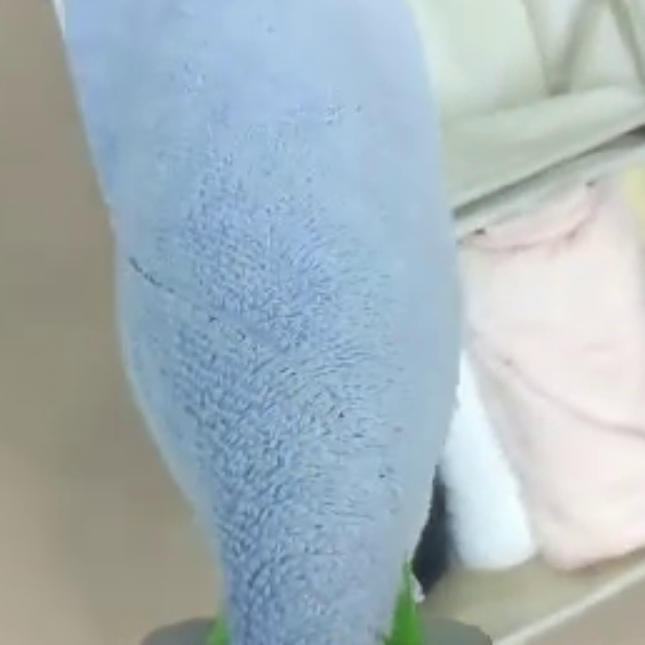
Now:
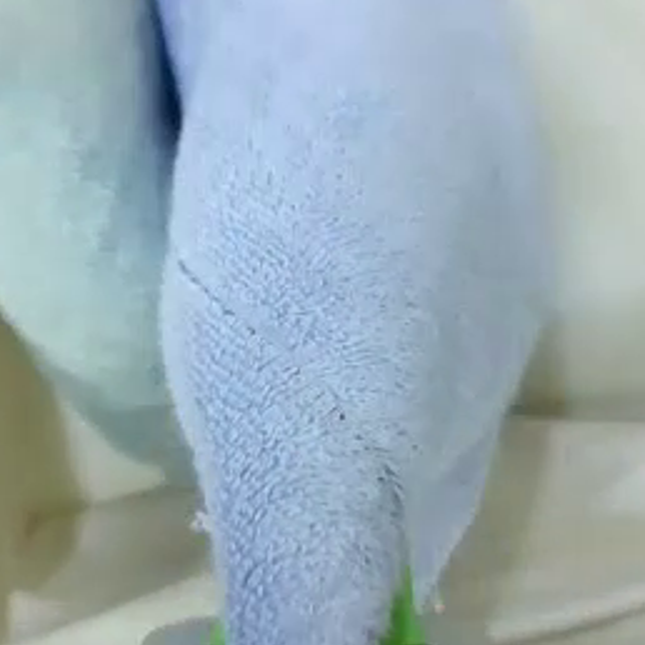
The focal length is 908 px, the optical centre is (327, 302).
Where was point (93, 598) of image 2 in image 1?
hidden
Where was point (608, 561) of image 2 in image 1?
[533, 149]
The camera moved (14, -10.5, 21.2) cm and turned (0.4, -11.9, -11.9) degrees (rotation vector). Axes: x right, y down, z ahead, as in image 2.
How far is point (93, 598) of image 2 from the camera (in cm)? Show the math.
Same point in image 1: hidden, so can't triangulate
Estimated depth ≈ 23.4 cm
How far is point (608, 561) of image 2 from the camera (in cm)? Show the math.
Same point in image 1: (533, 149)
Lens distortion: too large to triangulate
Estimated depth ≈ 20.7 cm
